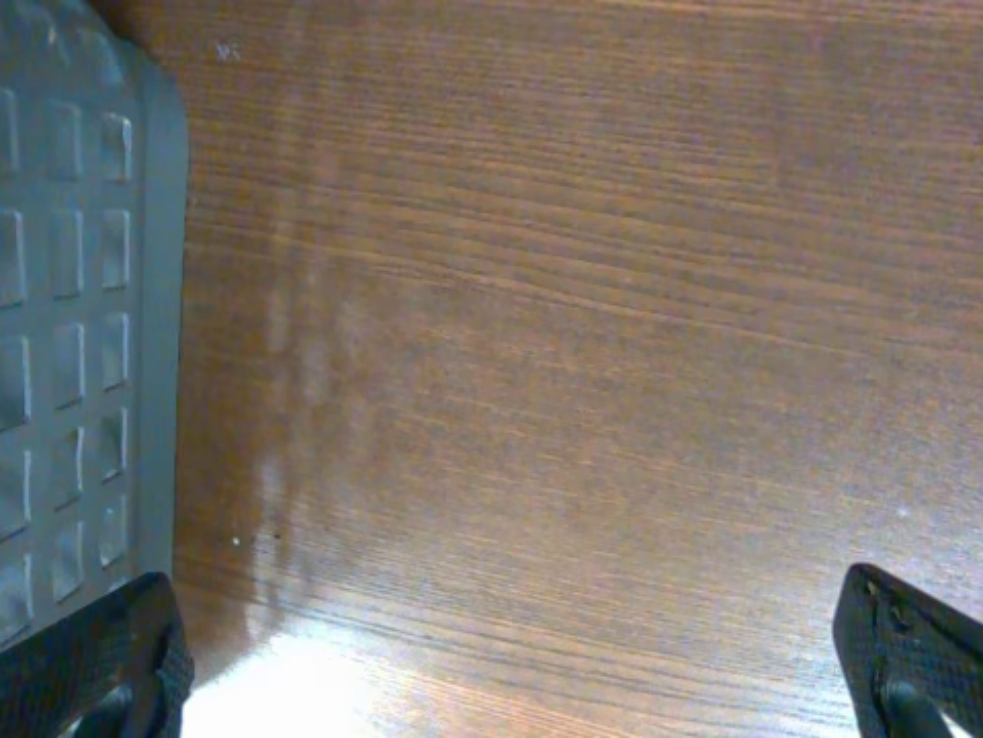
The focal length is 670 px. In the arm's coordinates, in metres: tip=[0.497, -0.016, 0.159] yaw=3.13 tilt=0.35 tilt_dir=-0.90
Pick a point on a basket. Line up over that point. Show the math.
Basket: pixel (3, 326)
Where the gripper would land: (610, 381)
Offset right in the picture ≈ -0.164 m
Offset up in the picture ≈ 0.027 m
Picture right, in the arm's axes = (cos(yaw), sin(yaw)) = (cos(3.13), sin(3.13)) = (-1.000, 0.012)
Picture up, in the arm's axes = (-sin(yaw), cos(yaw)) = (-0.012, -1.000)
Move = offset right · picture right + offset up · picture up = -0.164 · (-1.000, 0.012) + 0.027 · (-0.012, -1.000) = (0.164, -0.029) m
Goal = tip + move = (0.497, -0.016) + (0.164, -0.029) = (0.661, -0.045) m
Length of the move = √(0.164² + (-0.029)²) = 0.167 m
Lined up to begin with (within 0.02 m)? 0.167 ≥ 0.02, so no
